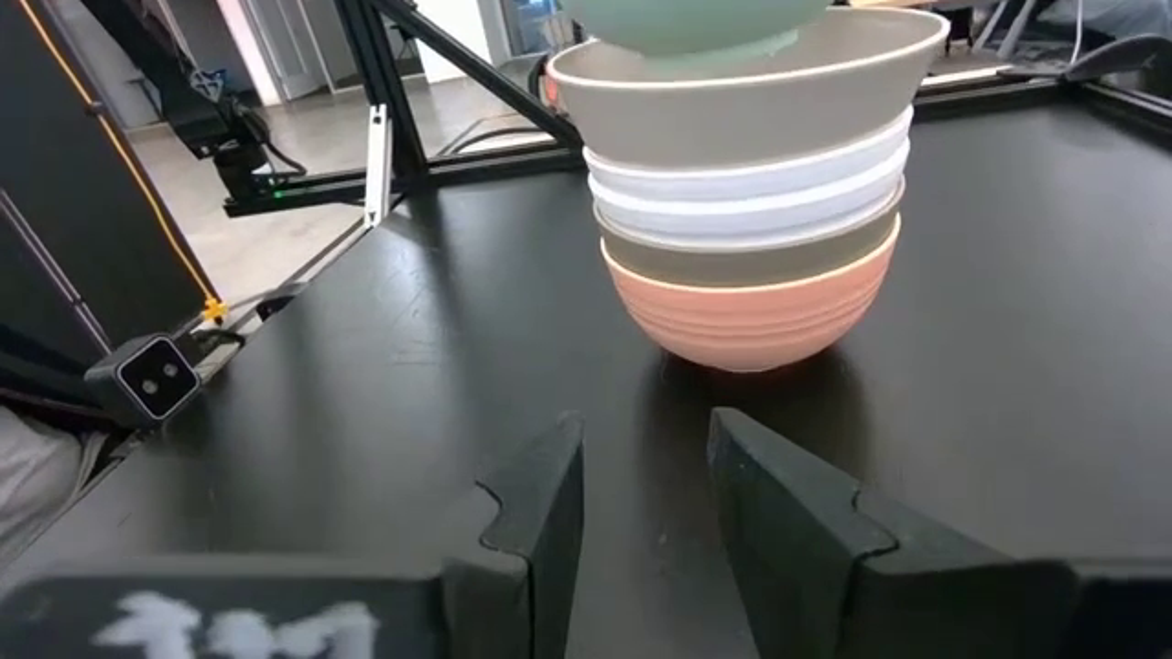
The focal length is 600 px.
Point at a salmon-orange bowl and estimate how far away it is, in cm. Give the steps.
Position in the image: (742, 330)
Edges: (629, 309), (878, 291)
Apparent span = √((878 - 629)² + (309 - 291)²) = 250 px
Real span ≈ 11.4 cm
Distance = focal length · real span / apparent span = 600 · 11.4 / 250 = 27.4 cm
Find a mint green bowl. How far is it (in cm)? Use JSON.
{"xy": [689, 33], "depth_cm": 22.7}
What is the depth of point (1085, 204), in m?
0.41
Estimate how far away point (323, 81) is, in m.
5.41
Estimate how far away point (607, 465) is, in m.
0.29
